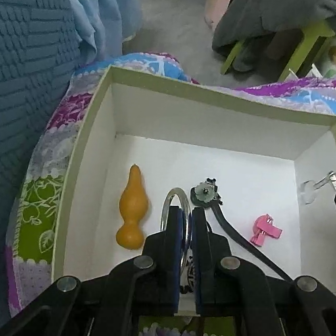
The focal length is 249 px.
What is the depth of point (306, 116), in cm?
22.2
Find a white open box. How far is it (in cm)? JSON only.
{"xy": [223, 116], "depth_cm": 23.5}
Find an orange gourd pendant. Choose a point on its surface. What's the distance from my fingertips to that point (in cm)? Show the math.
Where the fingertips would meet: pixel (184, 213), depth ≈ 13.1 cm
Orange gourd pendant: pixel (132, 207), depth ≈ 23.2 cm
Ahead = object depth - fingertip depth = 23.2 - 13.1 = 10.1 cm
Right of the fingertips ≈ -5.0 cm
Down from the fingertips ≈ 2.2 cm
Straight-line distance = √(ahead² + right² + down²) = √(10.1² + (-5.0)² + 2.2²) = 11.5 cm
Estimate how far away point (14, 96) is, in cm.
17.6
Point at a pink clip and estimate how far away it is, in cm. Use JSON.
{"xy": [266, 231], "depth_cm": 25.7}
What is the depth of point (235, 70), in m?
1.032
